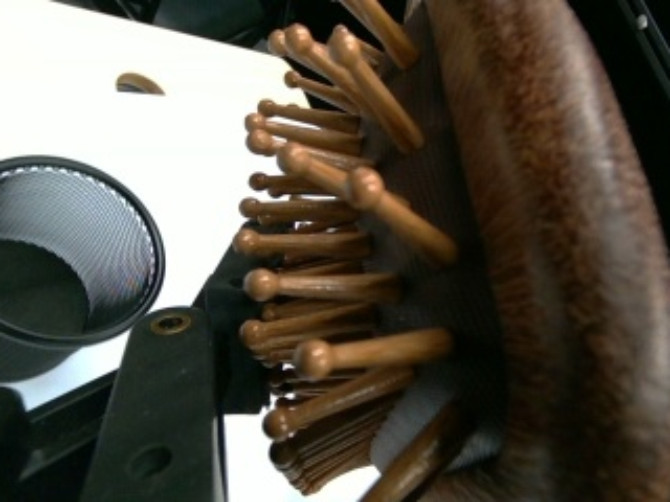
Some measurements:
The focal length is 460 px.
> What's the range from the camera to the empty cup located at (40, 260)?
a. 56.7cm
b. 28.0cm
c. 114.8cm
b. 28.0cm
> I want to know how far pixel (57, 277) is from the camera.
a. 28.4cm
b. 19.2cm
a. 28.4cm
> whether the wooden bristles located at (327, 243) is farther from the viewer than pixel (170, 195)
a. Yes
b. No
b. No
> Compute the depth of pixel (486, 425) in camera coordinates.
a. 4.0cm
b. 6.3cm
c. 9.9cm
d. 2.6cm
b. 6.3cm
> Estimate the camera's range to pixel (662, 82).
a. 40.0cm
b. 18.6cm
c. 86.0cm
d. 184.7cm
c. 86.0cm
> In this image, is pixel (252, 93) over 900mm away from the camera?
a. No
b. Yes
a. No
